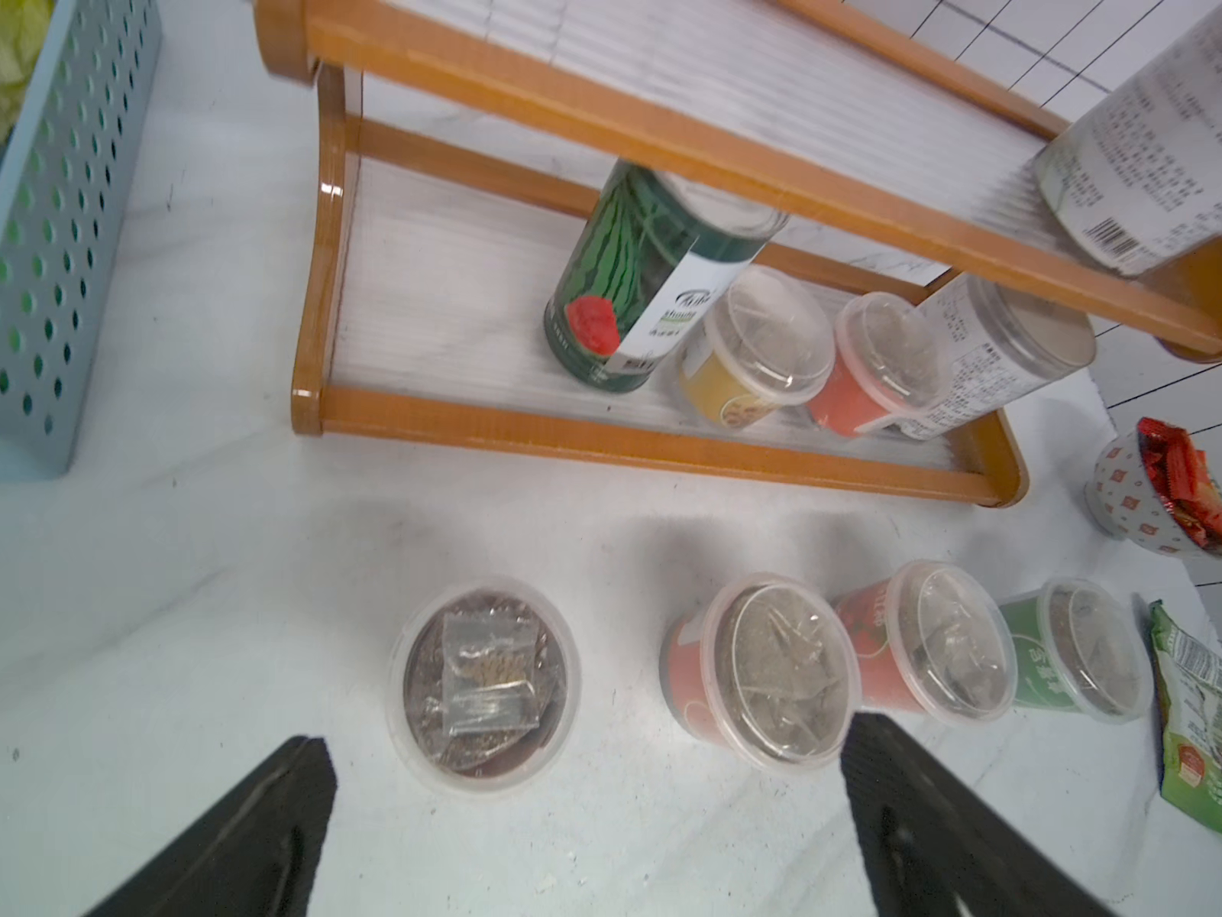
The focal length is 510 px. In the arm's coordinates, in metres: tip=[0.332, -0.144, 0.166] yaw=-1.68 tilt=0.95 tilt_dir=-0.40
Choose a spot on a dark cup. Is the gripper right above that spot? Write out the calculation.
Dark cup: at (483, 685)
Going straight down, the gripper lands at: (451, 730)
Error right in the picture ≈ 0.011 m
Error up in the picture ≈ 0.013 m
Picture right, in the arm's axes = (cos(yaw), sin(yaw)) = (cos(-1.68), sin(-1.68)) = (-0.109, -0.994)
Picture up, in the arm's axes = (-sin(yaw), cos(yaw)) = (0.994, -0.109)
Move = error right × picture right + error up × picture up = 0.011 × (-0.109, -0.994) + 0.013 × (0.994, -0.109) = (0.012, -0.012) m
Target = tip + move = (0.332, -0.144) + (0.012, -0.012) = (0.344, -0.156) m
Length of the move = √(0.012² + (-0.012)²) = 0.017 m
Lined up (within 0.02 m)? 0.017 < 0.02, so yes
